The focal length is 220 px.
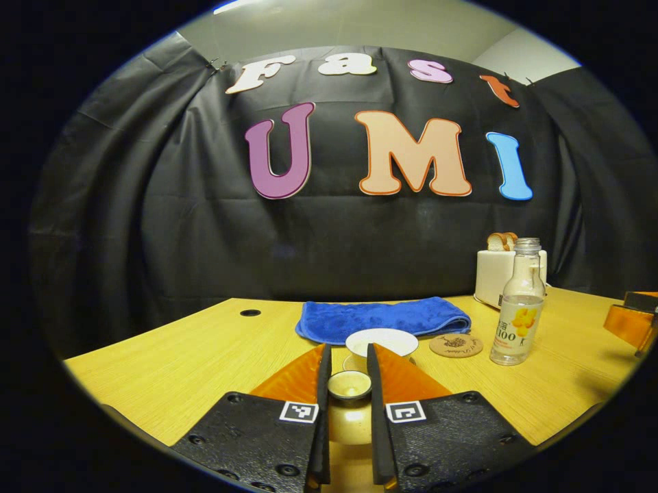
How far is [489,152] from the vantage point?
52.7 centimetres

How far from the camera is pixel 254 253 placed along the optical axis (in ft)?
2.059

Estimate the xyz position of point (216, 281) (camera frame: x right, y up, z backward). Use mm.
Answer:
(-367, -126, -636)

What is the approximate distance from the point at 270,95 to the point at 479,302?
3.435 ft

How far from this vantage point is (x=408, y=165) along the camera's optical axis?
1.812 feet

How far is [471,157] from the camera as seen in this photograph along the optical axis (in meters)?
0.537

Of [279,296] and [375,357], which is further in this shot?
[279,296]

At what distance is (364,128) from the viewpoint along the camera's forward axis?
570mm

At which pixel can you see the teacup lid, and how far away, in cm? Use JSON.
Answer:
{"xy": [349, 385], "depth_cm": 9.9}

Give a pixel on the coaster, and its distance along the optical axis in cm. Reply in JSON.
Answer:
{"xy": [456, 344], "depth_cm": 27.3}

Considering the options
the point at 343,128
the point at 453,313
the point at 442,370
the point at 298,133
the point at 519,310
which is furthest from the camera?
the point at 343,128

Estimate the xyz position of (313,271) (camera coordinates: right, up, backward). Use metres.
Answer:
(-0.044, -0.080, -0.615)

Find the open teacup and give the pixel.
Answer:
(382,342)

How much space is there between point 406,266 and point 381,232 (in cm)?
13.0

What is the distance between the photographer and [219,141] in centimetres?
63.0

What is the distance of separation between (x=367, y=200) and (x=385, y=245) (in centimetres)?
14.9

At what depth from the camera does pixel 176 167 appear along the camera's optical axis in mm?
625

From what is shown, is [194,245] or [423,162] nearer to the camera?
[423,162]

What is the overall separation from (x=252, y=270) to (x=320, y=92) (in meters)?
0.720

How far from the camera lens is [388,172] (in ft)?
1.831
